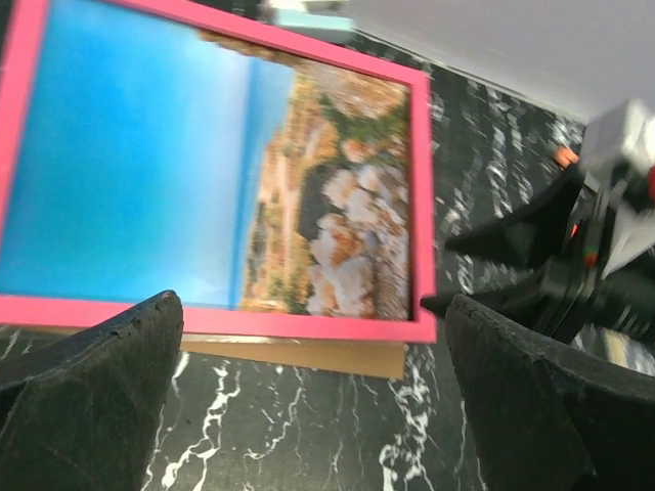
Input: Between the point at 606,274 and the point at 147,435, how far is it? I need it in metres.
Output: Just about 0.242m.
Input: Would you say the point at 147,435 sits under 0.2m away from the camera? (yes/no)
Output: yes
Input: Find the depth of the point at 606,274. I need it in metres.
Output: 0.245m or so.
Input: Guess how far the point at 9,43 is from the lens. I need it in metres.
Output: Around 0.389m.
